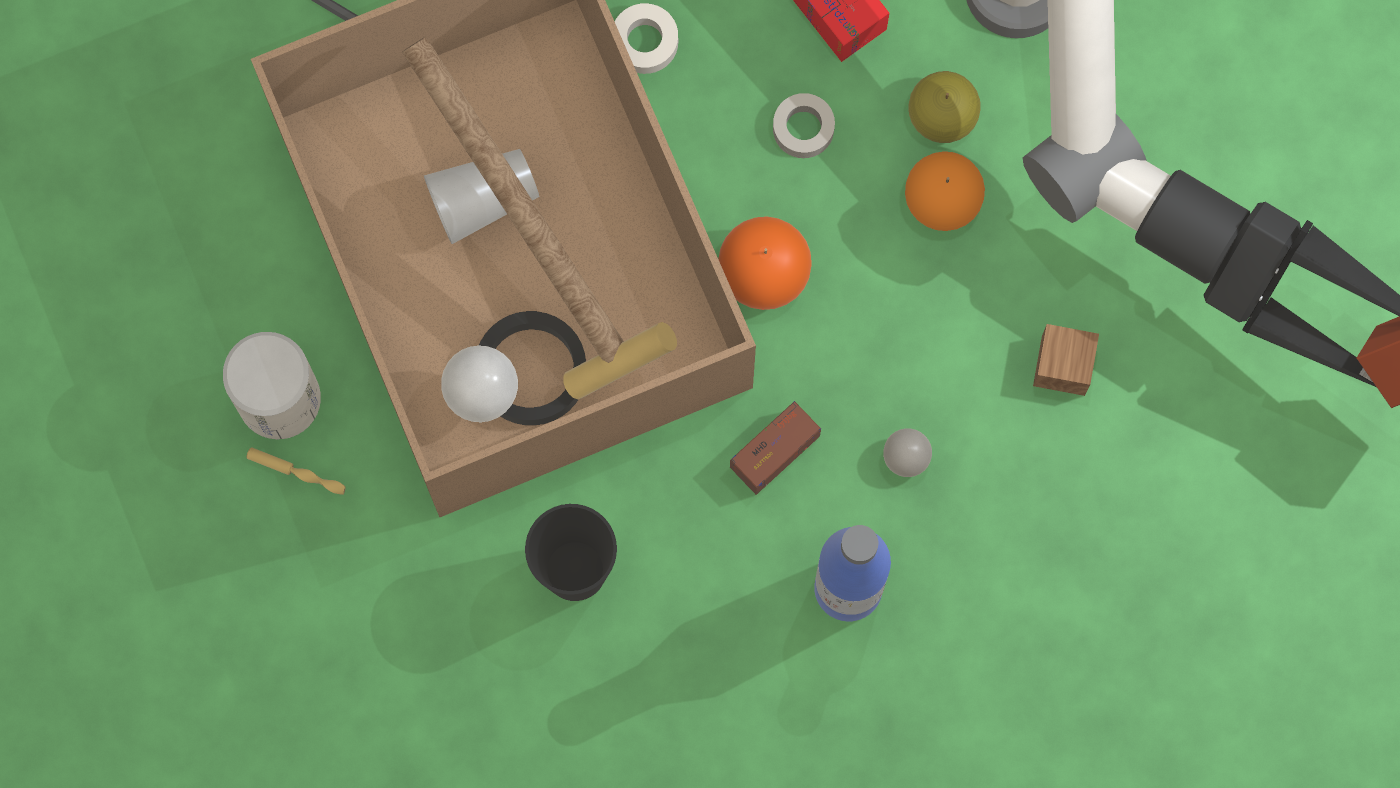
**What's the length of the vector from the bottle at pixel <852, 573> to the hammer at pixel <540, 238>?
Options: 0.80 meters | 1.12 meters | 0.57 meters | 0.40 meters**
0.40 meters

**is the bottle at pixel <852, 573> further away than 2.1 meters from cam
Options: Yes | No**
Yes

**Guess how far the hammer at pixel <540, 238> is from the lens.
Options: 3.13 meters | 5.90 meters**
3.13 meters

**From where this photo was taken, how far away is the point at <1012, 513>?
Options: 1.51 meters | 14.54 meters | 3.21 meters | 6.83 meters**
3.21 meters

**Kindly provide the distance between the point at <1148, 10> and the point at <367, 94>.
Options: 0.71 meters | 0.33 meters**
0.71 meters

